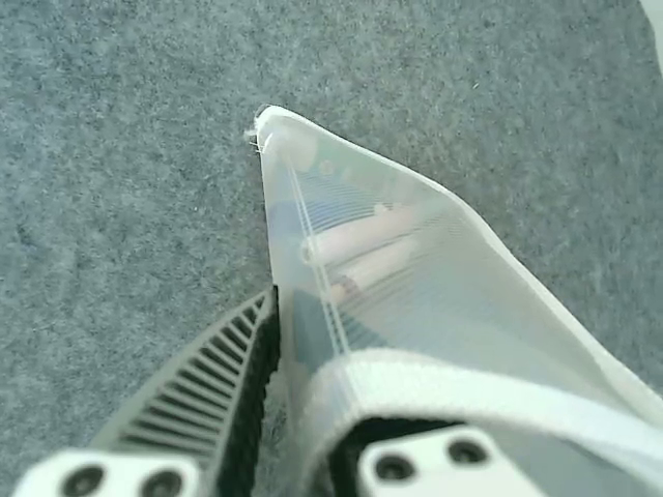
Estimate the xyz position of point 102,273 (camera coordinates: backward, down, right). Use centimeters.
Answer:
(-23.4, 1.0, -11.4)

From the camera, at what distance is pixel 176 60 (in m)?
0.235

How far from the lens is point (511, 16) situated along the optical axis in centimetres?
27.7

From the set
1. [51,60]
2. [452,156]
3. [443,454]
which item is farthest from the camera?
[452,156]

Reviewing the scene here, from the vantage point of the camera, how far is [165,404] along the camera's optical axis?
0.292ft

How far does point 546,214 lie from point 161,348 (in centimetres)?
24.1

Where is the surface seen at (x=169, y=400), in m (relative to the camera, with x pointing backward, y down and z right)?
(-0.091, 0.028, -0.031)

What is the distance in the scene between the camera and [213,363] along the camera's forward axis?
102 mm

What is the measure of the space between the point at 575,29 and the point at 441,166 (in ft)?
0.396

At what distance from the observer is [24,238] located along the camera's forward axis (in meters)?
0.225

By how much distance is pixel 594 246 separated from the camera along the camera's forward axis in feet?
0.997

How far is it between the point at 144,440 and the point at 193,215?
0.572ft

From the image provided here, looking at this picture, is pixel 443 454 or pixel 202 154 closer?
pixel 443 454

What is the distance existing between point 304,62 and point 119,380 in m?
0.193

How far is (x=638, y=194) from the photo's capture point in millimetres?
307

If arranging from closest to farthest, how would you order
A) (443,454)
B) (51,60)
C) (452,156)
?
(443,454), (51,60), (452,156)

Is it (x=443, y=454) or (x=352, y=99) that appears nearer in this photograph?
(x=443, y=454)

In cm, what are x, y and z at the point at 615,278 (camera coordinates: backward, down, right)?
(-31.0, 1.6, 18.9)

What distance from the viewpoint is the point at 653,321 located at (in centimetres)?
31.9

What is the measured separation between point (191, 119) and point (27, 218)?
9.1 cm

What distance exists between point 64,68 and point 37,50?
0.014 m

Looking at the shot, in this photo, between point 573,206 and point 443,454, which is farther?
point 573,206

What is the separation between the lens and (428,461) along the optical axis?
7.0 centimetres
